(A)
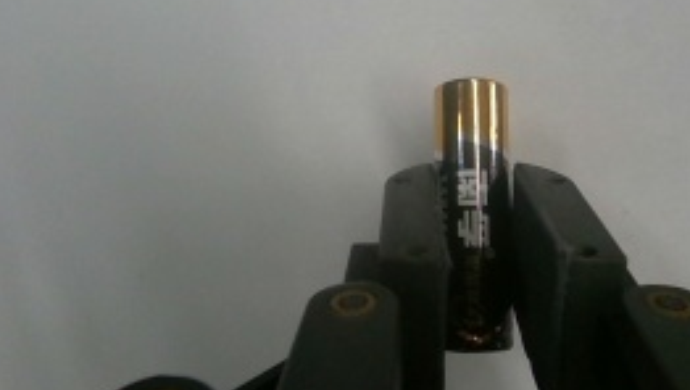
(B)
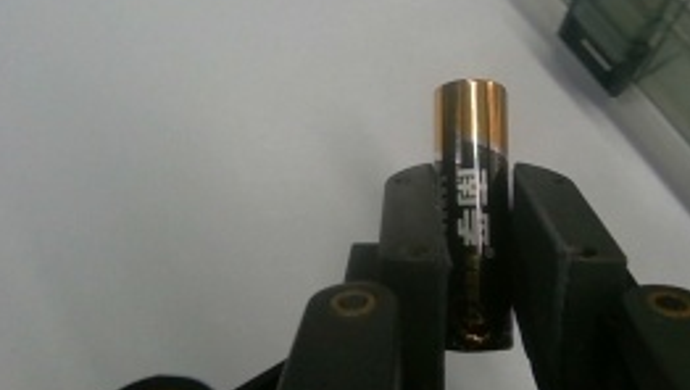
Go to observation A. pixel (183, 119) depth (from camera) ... 5.7 inches
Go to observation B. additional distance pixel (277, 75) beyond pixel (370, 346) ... 4.9 inches
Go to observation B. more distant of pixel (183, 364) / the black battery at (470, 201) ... pixel (183, 364)
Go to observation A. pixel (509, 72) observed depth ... 5.4 inches
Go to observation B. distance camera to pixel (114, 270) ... 6.9 inches
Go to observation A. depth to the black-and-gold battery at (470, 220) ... 3.6 inches
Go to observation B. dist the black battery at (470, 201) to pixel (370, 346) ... 1.5 inches
